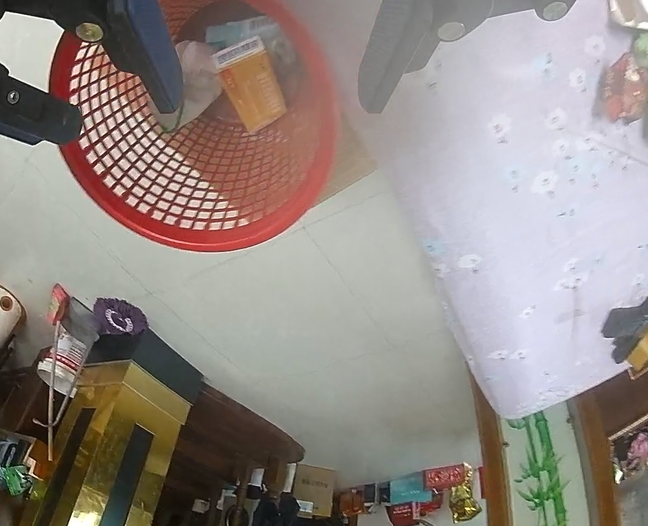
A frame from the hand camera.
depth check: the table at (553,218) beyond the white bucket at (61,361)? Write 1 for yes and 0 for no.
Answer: 0
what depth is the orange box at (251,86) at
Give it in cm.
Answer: around 30 cm
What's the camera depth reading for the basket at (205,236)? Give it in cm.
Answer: around 28 cm
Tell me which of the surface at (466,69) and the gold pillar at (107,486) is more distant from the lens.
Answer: the gold pillar at (107,486)
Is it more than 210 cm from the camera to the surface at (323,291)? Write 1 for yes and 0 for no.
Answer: 0
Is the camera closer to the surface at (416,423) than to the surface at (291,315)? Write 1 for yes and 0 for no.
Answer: 0
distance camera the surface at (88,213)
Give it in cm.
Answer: around 126 cm
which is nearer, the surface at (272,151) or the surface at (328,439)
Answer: the surface at (272,151)
